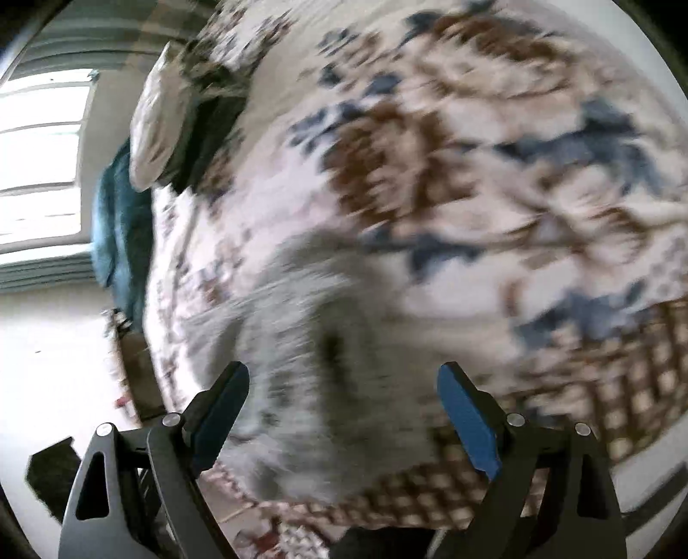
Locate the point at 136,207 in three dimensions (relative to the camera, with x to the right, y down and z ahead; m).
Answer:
(-0.894, -0.360, 0.810)

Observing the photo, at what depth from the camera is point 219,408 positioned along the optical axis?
77 millimetres

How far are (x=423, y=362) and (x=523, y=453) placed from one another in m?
0.123

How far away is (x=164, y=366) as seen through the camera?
2.418ft

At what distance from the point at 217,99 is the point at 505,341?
55.4cm

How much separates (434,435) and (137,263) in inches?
44.00

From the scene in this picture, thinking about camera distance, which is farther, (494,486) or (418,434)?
(418,434)

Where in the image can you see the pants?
[301, 387]

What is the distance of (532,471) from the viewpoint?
40mm

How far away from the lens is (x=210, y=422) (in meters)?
0.069

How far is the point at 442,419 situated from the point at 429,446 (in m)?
0.028

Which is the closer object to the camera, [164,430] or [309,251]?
[164,430]

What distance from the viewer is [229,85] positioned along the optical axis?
1.121ft

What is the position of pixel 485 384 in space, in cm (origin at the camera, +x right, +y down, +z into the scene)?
(8.9, 5.9, 13.9)

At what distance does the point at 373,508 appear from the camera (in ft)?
0.692

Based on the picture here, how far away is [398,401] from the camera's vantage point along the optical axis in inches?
6.96

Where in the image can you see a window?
[39,164]

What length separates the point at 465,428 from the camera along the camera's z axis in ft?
0.246
